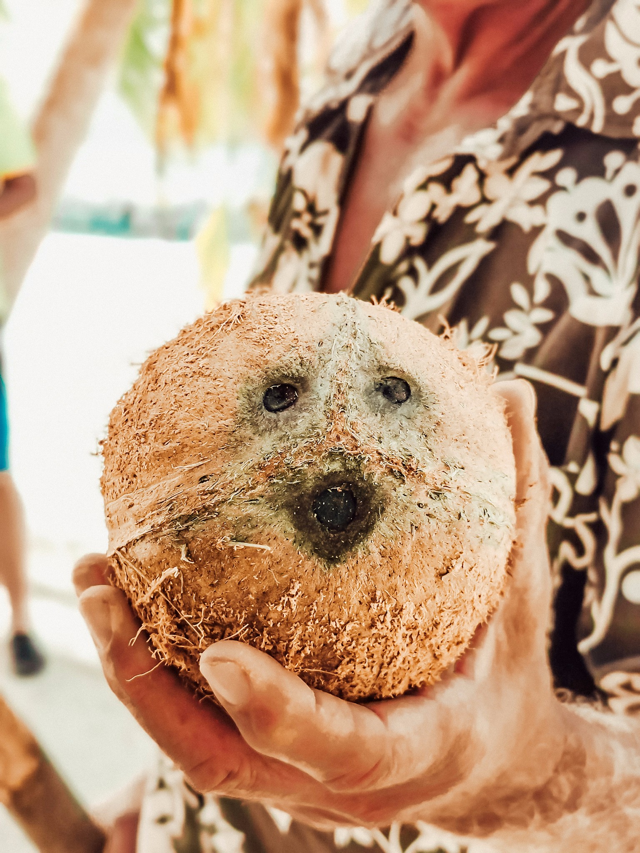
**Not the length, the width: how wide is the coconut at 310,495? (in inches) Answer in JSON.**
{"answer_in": 4.5}

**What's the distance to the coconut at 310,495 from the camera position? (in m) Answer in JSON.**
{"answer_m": 0.227}

